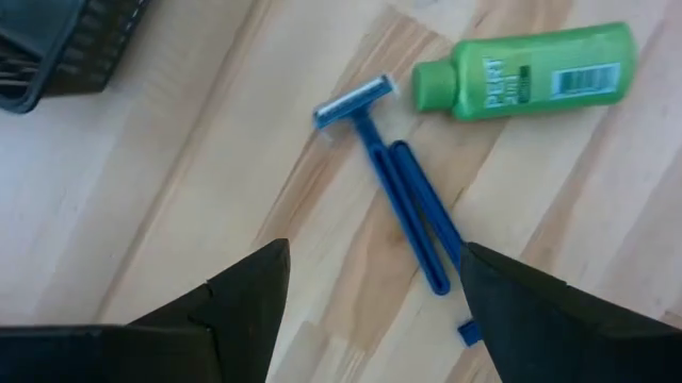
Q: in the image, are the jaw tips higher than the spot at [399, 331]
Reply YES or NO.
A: YES.
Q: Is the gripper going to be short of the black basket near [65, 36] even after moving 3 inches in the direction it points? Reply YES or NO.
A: NO
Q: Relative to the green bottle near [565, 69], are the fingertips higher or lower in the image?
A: The fingertips are lower in the image.
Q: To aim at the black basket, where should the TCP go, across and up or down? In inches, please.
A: The offset is 4.3 inches to the left and 2.6 inches up.
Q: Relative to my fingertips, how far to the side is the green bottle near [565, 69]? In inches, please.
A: 3.5 inches to the right to line up with the green bottle.
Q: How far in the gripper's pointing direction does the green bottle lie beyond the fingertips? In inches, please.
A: Approximately 2.6 inches.
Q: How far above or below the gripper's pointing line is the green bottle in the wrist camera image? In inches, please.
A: Should be 2.2 inches up.
